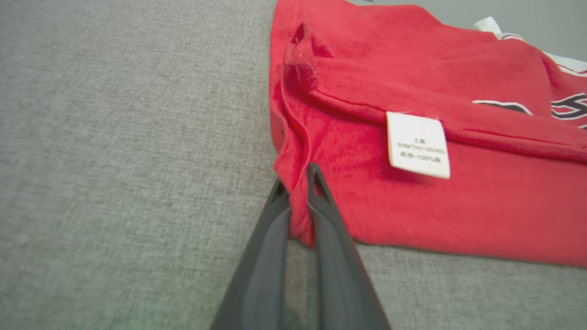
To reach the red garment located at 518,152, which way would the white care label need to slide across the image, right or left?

right

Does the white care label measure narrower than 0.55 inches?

no

